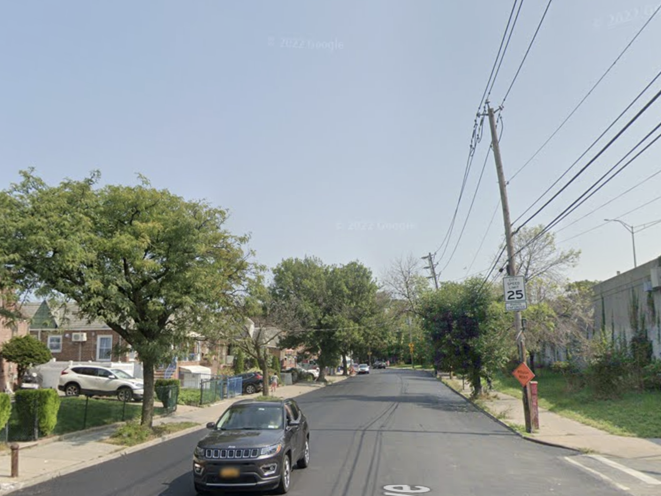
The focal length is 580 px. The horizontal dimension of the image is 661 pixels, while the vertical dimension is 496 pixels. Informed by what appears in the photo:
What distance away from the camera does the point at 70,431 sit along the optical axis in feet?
58.1

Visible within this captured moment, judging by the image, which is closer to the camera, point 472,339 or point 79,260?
point 79,260

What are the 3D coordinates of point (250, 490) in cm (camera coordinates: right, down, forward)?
(-127, 389, 951)

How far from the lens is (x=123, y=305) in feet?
54.4

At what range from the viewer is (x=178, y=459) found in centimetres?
1353

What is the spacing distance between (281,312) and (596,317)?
24.5m

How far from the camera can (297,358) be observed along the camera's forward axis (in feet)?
218

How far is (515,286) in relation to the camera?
1910 cm

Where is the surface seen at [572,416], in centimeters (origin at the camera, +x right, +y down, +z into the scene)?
(903, 628, 2095)

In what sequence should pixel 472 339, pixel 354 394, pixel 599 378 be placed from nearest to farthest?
pixel 599 378
pixel 472 339
pixel 354 394

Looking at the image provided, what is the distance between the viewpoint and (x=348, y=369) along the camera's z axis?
7768 centimetres

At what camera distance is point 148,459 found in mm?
13824

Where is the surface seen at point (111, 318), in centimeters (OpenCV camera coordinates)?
(-614, 200, 1710)

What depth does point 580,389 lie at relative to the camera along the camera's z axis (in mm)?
28104

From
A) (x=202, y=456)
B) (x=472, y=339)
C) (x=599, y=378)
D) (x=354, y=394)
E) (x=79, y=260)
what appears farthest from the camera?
(x=354, y=394)

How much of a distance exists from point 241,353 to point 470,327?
76.5 feet

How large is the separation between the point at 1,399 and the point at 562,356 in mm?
40087

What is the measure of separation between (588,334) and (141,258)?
102ft

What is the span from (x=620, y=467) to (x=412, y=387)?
32.5 meters

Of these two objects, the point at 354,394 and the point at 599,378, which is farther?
the point at 354,394

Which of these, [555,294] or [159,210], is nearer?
[159,210]

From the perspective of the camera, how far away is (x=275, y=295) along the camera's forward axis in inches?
2287

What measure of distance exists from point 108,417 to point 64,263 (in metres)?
7.83
